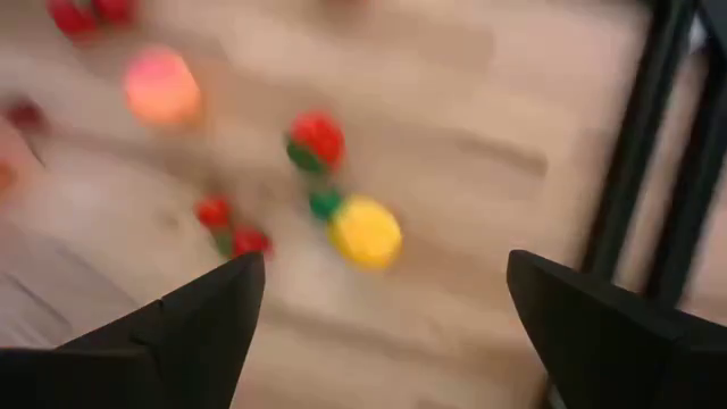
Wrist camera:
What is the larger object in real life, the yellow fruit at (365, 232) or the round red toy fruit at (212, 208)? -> the yellow fruit
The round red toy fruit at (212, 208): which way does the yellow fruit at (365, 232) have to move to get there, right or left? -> left
